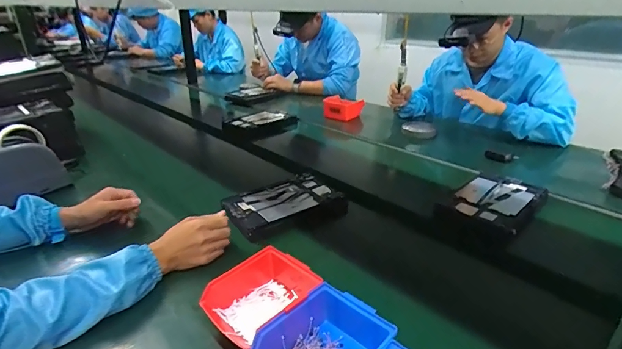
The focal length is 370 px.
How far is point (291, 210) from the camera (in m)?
0.82
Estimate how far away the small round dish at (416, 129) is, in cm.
129.6
